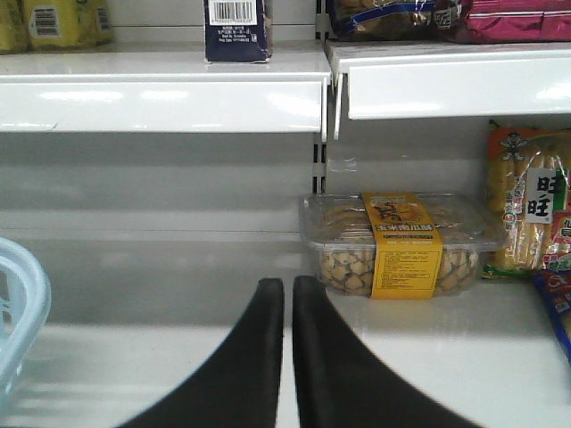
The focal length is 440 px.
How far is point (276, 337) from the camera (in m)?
0.086
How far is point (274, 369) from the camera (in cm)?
7.5
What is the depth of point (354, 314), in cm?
51.8
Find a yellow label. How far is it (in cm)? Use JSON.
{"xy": [406, 245], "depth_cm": 49.3}
